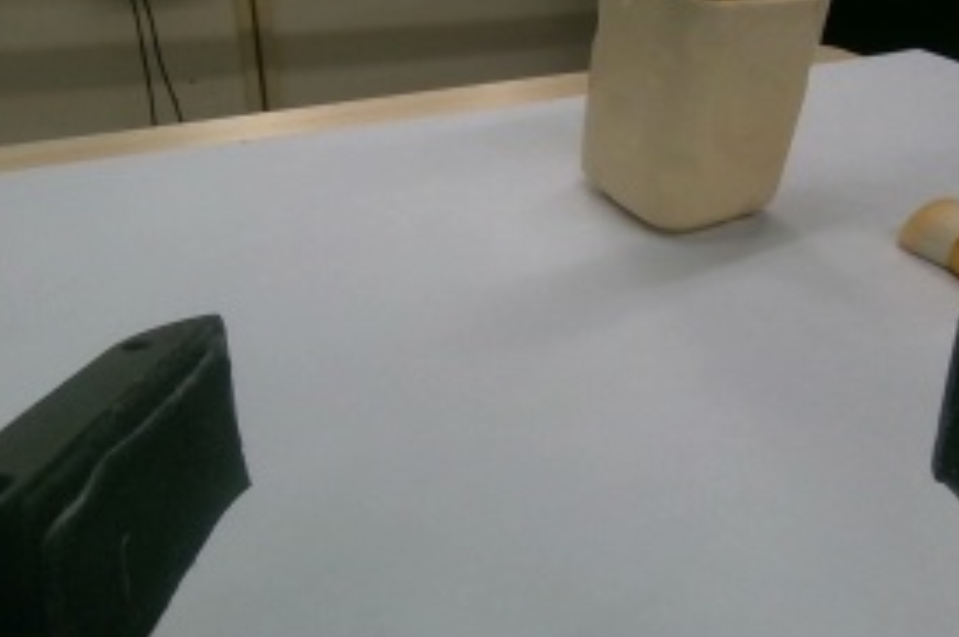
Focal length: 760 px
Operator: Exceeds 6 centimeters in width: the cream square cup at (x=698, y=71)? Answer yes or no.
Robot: yes
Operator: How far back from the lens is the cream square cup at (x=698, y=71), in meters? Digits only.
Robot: 0.313
